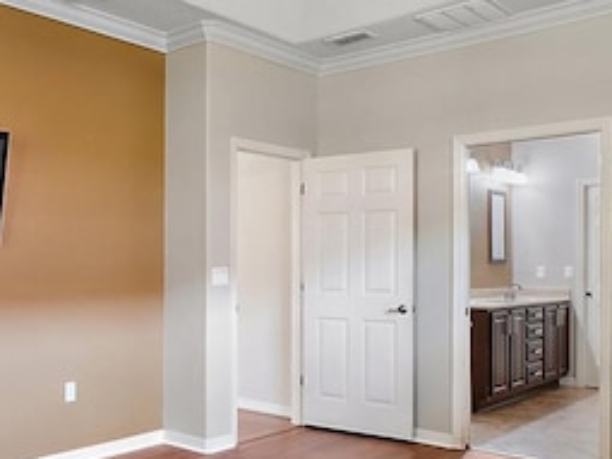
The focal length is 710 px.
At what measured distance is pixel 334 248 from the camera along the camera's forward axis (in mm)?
5743

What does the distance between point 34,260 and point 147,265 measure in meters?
0.97

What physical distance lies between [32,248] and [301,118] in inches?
99.5

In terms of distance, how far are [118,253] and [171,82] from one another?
132cm

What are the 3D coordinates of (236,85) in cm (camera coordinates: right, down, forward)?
(-53, -102, 519)

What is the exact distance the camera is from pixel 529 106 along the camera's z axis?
5.18 meters

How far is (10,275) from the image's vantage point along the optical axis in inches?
157

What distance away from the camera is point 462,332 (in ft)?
17.7

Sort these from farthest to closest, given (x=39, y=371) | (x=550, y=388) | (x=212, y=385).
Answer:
(x=550, y=388) > (x=212, y=385) > (x=39, y=371)

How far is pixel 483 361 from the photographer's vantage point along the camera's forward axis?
21.2 feet

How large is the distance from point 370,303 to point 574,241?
12.2 ft

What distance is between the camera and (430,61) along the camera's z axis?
5562mm

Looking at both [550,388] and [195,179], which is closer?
[195,179]

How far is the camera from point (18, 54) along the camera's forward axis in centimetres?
412

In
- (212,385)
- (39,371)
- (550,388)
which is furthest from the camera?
(550,388)

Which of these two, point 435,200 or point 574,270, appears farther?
point 574,270

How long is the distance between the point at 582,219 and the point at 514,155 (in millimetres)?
998

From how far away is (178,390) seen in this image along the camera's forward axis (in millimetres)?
4937

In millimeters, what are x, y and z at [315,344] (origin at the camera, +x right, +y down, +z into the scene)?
(44, 927, 5800)

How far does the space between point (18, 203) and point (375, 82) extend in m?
2.96

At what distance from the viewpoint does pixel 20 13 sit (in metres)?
4.13

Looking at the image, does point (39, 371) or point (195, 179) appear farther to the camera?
point (195, 179)

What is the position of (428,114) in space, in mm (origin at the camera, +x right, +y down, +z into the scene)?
(824, -818, 5548)
